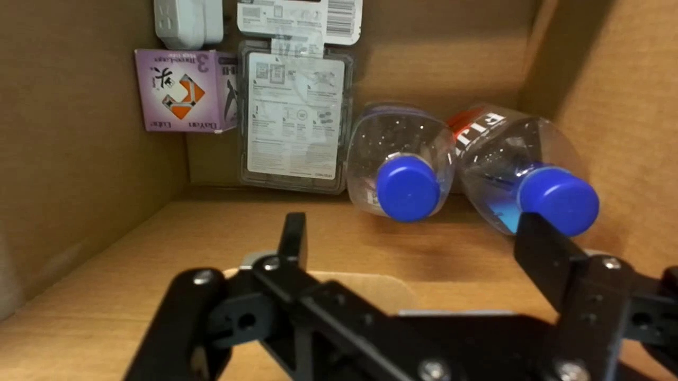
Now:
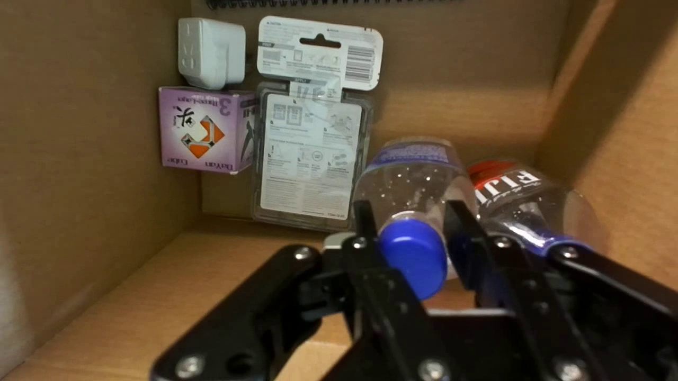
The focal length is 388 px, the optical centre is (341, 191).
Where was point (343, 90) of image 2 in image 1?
[325, 45]
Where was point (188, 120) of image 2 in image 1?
[167, 81]
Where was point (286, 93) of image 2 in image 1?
[267, 51]
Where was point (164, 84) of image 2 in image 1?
[141, 47]
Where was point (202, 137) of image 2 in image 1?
[182, 97]
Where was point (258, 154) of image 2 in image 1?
[242, 115]
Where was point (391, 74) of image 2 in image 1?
[372, 29]
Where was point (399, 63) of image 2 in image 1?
[378, 16]
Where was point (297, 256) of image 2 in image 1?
on the gripper
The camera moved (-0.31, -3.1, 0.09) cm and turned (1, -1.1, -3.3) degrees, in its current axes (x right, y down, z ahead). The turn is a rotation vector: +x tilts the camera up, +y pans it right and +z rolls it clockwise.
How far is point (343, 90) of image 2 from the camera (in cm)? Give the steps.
In image 1: (325, 45)
Lens distortion: small
With the camera's turn undone = (325, 45) rotated by (-1, 1.1, 3.3) degrees = (341, 52)
Disparity in y = 52 - 90 = -38 px
Pixels from centre = 52 - 191 = -139 px
Depth = (focal length · move down - pixels from centre · move ahead) / disparity = (388 · (-3.1) - (-139) · 0.09) / (-38) = (-1202.8 - (-12.51)) / (-38) = -1190.29 / (-38) = 31.3 cm
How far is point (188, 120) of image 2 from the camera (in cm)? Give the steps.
In image 1: (167, 81)
Lens distortion: small
With the camera's turn undone = (167, 81) rotated by (-1, 1.1, 3.3) degrees = (183, 80)
Disparity in y = 80 - 120 = -40 px
Pixels from centre = 80 - 191 = -111 px
Depth = (focal length · move down - pixels from centre · move ahead) / disparity = (388 · (-3.1) - (-111) · 0.09) / (-40) = (-1202.8 - (-9.99)) / (-40) = -1192.81 / (-40) = 29.8 cm
